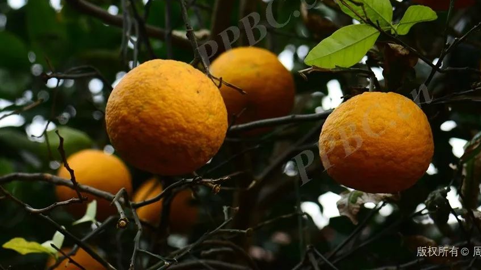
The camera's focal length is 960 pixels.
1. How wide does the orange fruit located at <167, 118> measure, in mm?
75mm wide.
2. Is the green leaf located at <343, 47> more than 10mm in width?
yep
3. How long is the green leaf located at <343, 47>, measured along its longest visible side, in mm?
It's 53mm long.
